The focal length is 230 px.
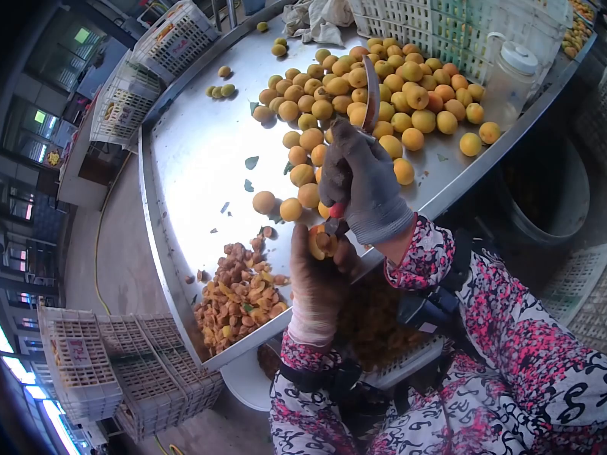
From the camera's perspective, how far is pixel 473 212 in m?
0.49

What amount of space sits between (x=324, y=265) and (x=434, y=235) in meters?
0.13

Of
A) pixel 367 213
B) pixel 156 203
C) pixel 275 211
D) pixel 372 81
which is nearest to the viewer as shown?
pixel 372 81

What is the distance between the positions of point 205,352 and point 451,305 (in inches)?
19.87

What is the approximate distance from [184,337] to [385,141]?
1.894 feet

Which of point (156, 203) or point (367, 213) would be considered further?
point (156, 203)

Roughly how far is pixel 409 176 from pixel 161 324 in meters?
1.22

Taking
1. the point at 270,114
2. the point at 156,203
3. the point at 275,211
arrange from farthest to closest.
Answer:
the point at 156,203
the point at 270,114
the point at 275,211

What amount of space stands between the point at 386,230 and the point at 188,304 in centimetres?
51.3

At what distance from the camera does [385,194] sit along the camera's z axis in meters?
0.19

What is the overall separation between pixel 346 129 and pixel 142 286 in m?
1.60

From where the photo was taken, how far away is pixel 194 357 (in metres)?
0.42

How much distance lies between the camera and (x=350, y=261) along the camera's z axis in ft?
0.93

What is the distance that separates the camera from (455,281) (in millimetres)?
190

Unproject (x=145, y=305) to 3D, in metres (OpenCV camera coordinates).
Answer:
(-1.069, 0.509, 1.223)

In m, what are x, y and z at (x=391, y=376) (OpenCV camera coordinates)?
(0.194, 0.349, 0.430)

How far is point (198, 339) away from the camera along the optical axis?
0.47 meters

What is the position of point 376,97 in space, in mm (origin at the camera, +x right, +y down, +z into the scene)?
(59, -111, 168)

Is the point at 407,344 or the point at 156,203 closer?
the point at 407,344

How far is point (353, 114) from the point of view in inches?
14.77

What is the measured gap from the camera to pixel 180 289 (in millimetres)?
528

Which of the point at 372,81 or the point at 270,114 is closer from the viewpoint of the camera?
the point at 372,81

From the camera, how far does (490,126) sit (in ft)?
0.93
